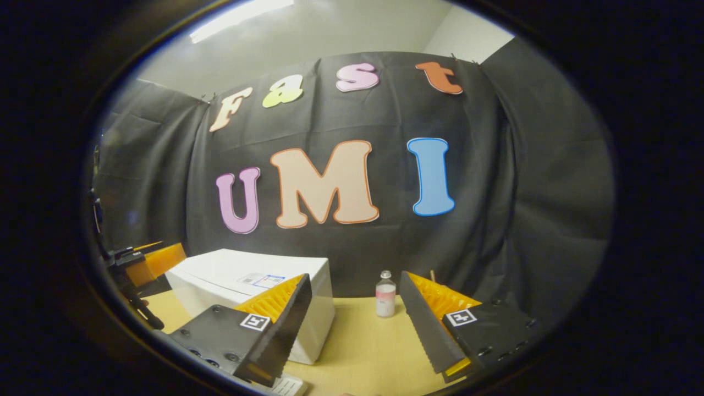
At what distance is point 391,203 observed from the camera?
0.561 meters

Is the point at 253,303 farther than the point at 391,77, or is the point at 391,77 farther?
the point at 391,77

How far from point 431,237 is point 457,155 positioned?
0.346 meters

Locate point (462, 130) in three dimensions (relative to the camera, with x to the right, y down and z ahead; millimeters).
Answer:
(425, -316, 532)

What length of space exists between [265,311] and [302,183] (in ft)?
1.778

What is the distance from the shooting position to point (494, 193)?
51.4cm

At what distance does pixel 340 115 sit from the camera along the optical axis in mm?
587

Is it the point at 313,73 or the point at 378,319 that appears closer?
the point at 378,319

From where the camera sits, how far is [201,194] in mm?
658

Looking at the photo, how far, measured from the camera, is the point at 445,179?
54.2 centimetres

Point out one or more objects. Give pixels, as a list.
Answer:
- tabletop (362, 341)

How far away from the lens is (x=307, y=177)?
1.928ft

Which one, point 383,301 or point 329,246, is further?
point 329,246

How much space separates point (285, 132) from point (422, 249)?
0.704 meters

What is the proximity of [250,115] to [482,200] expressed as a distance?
42.55 inches

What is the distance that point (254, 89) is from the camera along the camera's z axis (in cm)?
65.7

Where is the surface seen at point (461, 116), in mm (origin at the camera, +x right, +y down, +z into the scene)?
(439, -390, 532)

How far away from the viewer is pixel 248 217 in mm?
611
